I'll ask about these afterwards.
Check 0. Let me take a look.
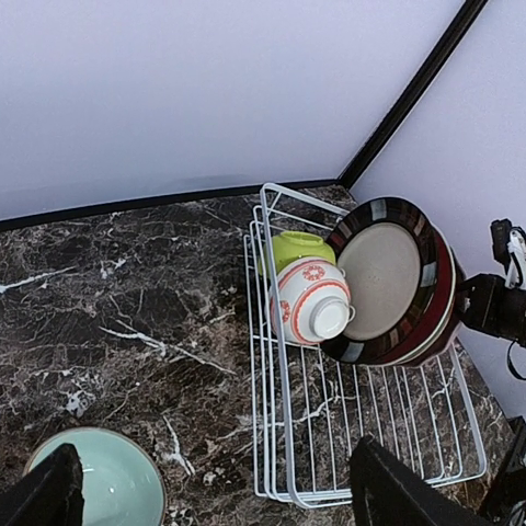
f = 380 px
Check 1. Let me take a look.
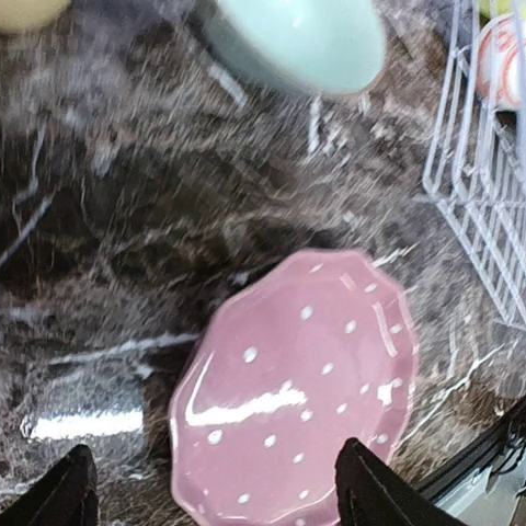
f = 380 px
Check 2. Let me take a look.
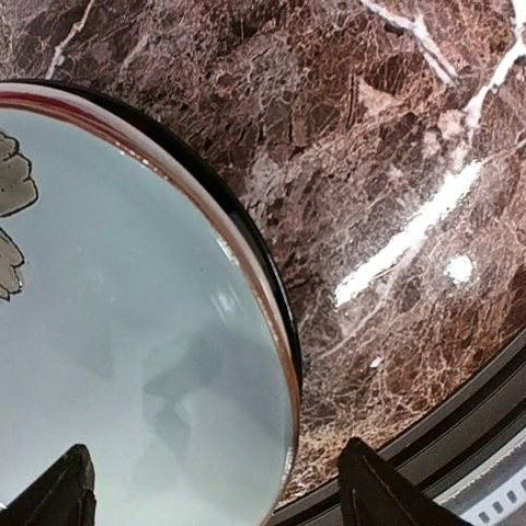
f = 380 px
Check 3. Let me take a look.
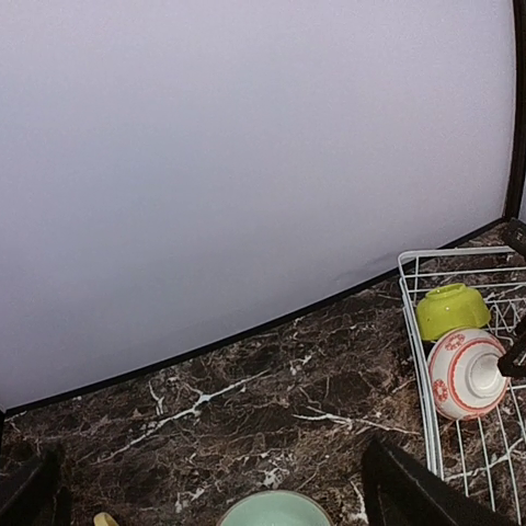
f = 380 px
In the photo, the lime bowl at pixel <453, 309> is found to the right of the gripper.
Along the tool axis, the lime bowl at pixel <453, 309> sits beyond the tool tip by 28.1 cm.
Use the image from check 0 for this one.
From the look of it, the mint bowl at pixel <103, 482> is 28.9 cm from the camera.
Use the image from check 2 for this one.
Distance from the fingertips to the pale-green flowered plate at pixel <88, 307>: 6.2 cm.
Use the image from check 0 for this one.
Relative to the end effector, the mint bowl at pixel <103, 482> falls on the left.
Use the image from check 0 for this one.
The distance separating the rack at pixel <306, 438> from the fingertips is 38.3 cm.
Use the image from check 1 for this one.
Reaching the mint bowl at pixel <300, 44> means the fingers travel 5.0 cm right, 12.7 cm up and 16.1 cm forward.
